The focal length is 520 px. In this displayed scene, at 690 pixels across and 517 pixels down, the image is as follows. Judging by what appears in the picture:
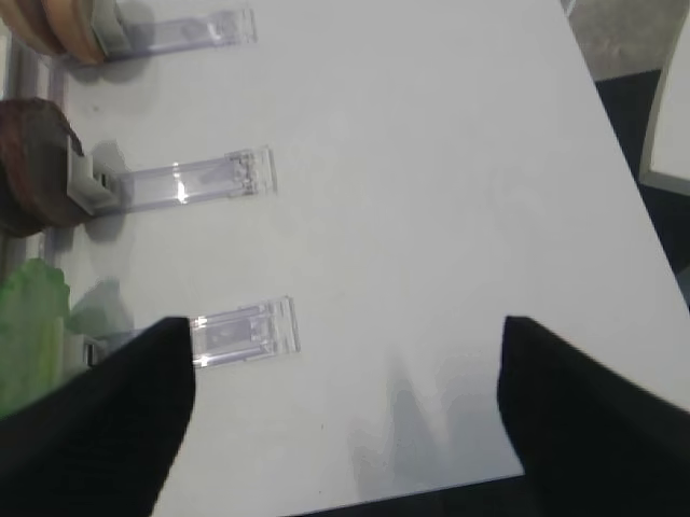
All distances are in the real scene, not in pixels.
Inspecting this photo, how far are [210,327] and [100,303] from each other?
0.082 meters

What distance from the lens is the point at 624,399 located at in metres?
0.082

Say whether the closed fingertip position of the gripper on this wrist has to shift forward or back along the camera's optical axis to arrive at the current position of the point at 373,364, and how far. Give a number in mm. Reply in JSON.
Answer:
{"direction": "forward", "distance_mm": 234}

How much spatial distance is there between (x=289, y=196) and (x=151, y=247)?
0.358ft

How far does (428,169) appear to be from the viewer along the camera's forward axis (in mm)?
412

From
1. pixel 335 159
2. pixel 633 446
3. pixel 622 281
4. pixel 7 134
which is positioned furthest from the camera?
pixel 335 159

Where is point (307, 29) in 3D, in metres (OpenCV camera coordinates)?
(-0.036, -0.188, 0.467)

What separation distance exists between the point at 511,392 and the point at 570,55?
0.414 metres

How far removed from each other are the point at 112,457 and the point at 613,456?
75 mm

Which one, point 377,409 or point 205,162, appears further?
point 205,162

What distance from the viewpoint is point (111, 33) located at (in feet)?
1.443

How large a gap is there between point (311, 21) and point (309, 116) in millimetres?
100

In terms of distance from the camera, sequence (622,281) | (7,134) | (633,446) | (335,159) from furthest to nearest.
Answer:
(335,159) → (622,281) → (7,134) → (633,446)

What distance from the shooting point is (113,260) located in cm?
39.1

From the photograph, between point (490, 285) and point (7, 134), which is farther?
point (490, 285)

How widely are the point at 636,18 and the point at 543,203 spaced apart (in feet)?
4.853

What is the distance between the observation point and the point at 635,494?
0.227 feet

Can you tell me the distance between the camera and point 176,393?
0.110 m

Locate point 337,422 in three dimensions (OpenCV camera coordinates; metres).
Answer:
(-0.007, 0.118, 0.343)

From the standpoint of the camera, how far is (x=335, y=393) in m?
0.350

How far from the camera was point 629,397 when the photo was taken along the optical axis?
8.3 cm

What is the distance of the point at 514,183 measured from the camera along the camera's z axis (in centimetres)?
40.5

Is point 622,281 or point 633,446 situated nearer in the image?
point 633,446

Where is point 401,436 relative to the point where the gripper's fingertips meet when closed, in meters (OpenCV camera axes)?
(0.035, 0.100, 0.217)

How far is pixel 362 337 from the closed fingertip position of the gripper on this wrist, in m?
0.245

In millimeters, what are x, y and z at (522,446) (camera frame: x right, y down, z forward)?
(36, 42, 109)

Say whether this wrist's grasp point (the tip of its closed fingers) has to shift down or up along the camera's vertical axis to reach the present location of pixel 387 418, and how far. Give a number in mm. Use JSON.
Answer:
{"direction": "down", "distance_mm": 90}
